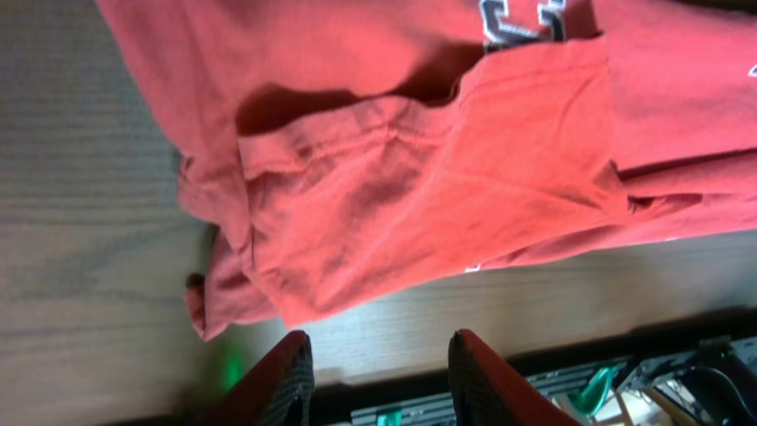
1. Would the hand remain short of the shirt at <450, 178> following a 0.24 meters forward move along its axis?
no
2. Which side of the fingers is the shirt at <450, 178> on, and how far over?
38 millimeters right
